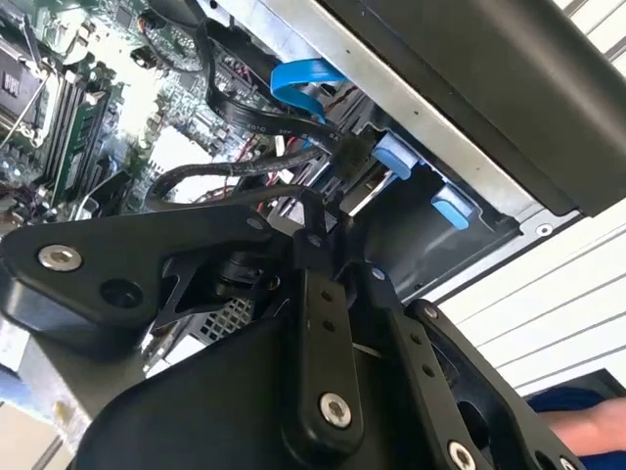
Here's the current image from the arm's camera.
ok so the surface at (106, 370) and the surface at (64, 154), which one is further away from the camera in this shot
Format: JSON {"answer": "surface at (64, 154)"}
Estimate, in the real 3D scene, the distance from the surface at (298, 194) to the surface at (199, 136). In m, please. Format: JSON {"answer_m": 0.208}
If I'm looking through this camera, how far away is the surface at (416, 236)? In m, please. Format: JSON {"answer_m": 0.212}
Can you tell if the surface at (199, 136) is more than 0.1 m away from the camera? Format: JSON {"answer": true}
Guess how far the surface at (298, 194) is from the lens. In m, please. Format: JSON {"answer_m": 0.147}
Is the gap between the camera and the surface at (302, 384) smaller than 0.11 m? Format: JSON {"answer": true}
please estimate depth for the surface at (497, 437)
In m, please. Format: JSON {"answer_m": 0.088}
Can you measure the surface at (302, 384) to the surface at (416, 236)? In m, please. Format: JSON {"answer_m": 0.158}
